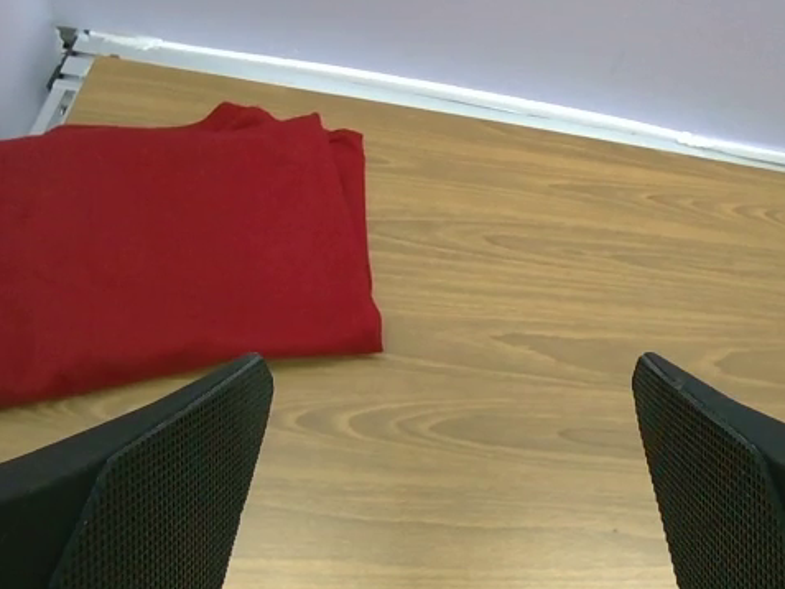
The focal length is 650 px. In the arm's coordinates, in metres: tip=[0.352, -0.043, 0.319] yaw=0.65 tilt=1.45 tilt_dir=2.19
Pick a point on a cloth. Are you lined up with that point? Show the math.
Cloth: pixel (120, 254)
Spot straight below the gripper: (359, 576)
Error right in the image: about -0.185 m
Error up in the image: about 0.197 m
Image right, in the arm's axes = (cos(yaw), sin(yaw)) = (cos(0.65), sin(0.65)) = (0.796, 0.605)
Image up, in the arm's axes = (-sin(yaw), cos(yaw)) = (-0.605, 0.796)
Move = error right * image right + error up * image up = -0.185 * (0.796, 0.605) + 0.197 * (-0.605, 0.796) = (-0.266, 0.045) m
Goal = tip + move = (0.352, -0.043) + (-0.266, 0.045) = (0.086, 0.002) m
Length of the move = sqrt((-0.266)^2 + 0.045^2) = 0.270 m
Lined up (within 0.02 m)? 0.270 >= 0.02, so no
